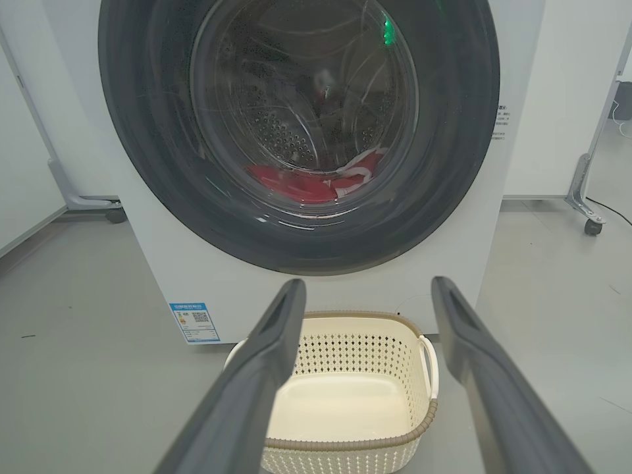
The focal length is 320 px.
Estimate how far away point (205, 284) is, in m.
0.52
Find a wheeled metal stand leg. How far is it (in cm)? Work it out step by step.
Position in the image: (575, 199)
Opposite edges: (576, 168), (590, 235)
Apparent size = sqrt((590 - 576)**2 + (235 - 168)**2) = 68 px
Physical size ~ 23.1 cm
Depth = focal length * physical size / apparent size = 320 * 23.1 / 68 = 108.7 cm
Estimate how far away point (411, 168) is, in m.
0.43
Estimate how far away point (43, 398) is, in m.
0.52
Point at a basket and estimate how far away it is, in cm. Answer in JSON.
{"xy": [355, 399], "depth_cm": 51.9}
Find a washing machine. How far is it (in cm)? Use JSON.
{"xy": [302, 120], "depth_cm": 47.9}
